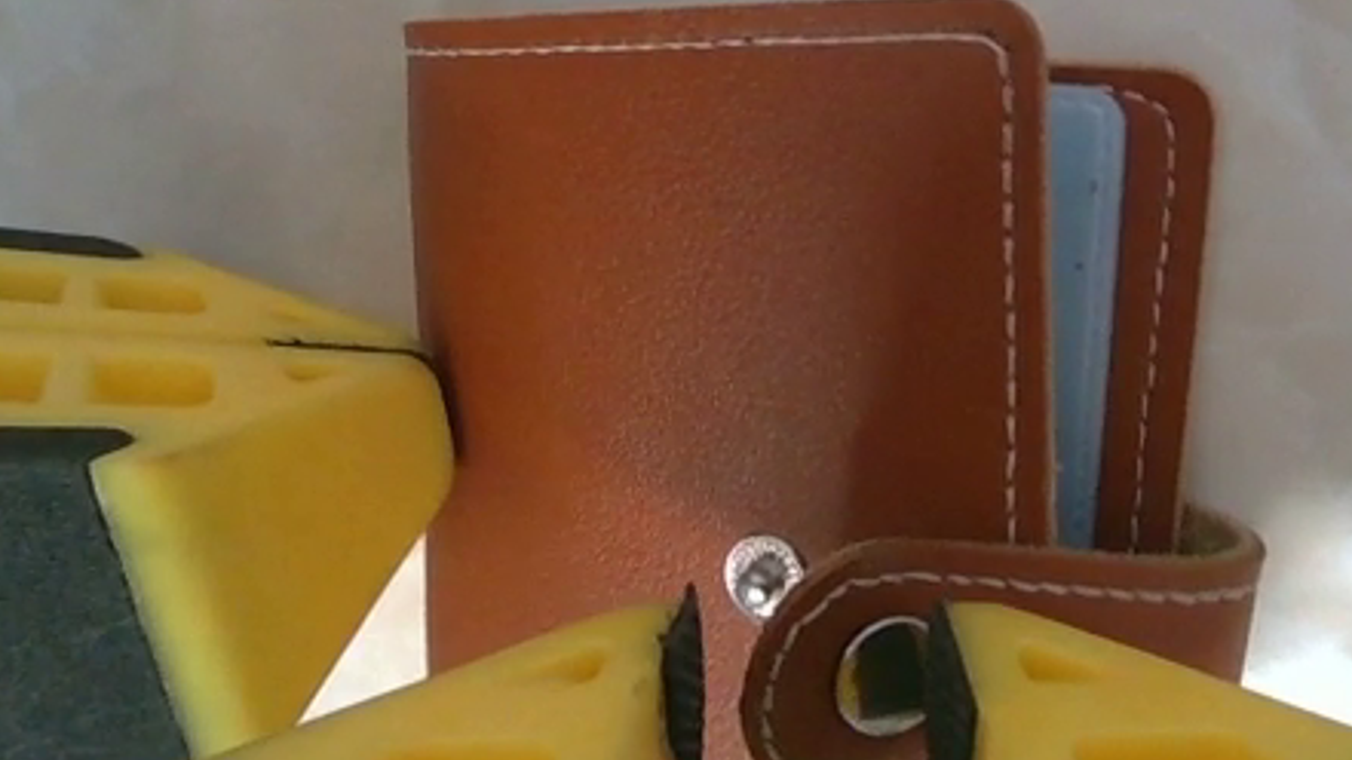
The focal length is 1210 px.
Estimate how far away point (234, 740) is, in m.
0.100
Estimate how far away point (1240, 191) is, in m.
0.111
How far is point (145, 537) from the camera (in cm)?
9.2
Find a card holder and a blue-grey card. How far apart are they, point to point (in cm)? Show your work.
Card holder: at (734, 240), depth ≈ 11.2 cm
Blue-grey card: at (1089, 124), depth ≈ 11.1 cm
Difference in the image plane ≈ 3.5 cm
Depth difference = 11.2 - 11.1 = 0.1 cm
Total distance = sqrt(difference in the image plane^2 + depth difference^2) = sqrt(3.5^2 + 0.1^2) = 3.5 cm
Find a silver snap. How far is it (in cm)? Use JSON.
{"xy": [761, 568], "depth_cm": 11.3}
